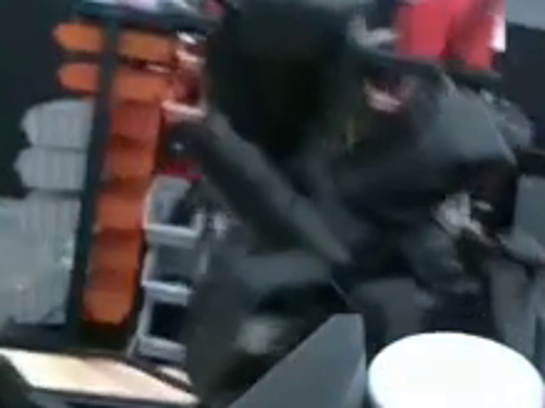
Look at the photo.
Q1. By how much does the camera's distance to point (23, 83) exceed its distance to point (230, 11)?
A1. roughly 3674 millimetres

Q2. From point (120, 8), how far is point (381, 297)?
A2. roughly 2341 millimetres

Q3. Which sits in front relative to the camera, point (225, 175) or point (381, 297)?
A3. point (381, 297)

Q4. closest to cam between point (416, 41) and point (337, 252)?
A4. point (337, 252)

Q5. How far away from the viewer does point (120, 8) sit?
A5. roughly 2480 millimetres

Q6. Can you estimate how far point (416, 41) is from point (337, 252)?
A6. roughly 1991 millimetres

Q7. How long would a straight line from point (23, 83) to point (225, 175) be?
A7. roughly 3860 millimetres

